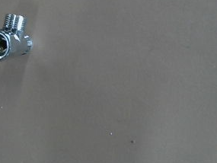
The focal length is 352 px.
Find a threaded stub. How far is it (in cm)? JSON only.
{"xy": [14, 21], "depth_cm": 30.6}
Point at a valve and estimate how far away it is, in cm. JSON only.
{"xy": [6, 42], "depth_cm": 30.2}
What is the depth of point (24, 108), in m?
0.34
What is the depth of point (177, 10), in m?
0.31
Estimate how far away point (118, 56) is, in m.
0.32
